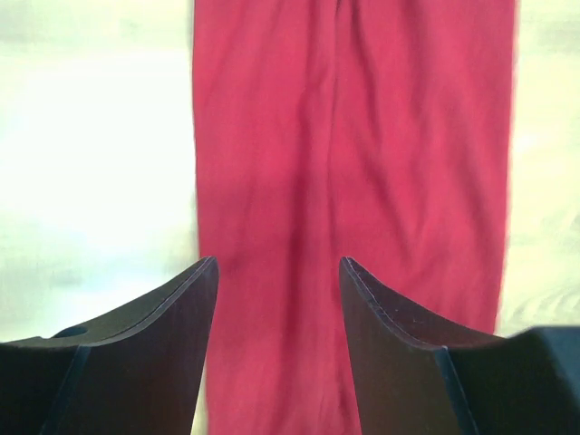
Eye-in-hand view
### Does the point at x=64, y=196 lie beyond 40 centimetres of the camera?
No

### Does the point at x=112, y=390 lie beyond 9.9 centimetres of the camera?
No

### Does the point at x=136, y=196 lie beyond 44 centimetres of the camera?
No

### Does the point at x=195, y=51 lie beyond 40 centimetres of the camera?
No

### Does the point at x=214, y=298 lie beyond 20 centimetres of the camera?
No

### Does the point at x=260, y=137 lie beyond 30 centimetres of the camera?
No

